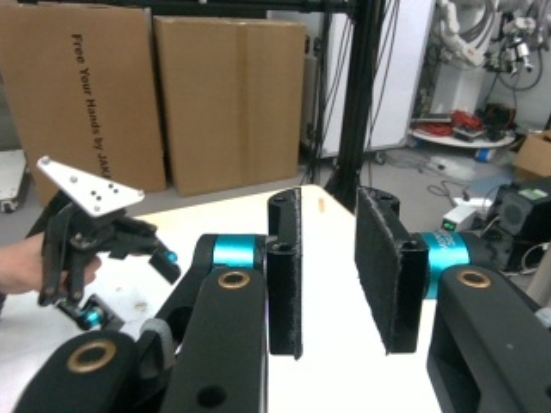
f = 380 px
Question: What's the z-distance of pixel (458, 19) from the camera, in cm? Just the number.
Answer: 258.9

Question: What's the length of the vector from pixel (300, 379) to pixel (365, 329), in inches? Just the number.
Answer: 4.6

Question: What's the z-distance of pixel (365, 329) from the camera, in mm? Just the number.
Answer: 491

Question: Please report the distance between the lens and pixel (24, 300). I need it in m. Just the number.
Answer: 0.526

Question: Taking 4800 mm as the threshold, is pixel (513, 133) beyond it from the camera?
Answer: no

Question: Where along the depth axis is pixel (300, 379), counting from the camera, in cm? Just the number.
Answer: 42.6

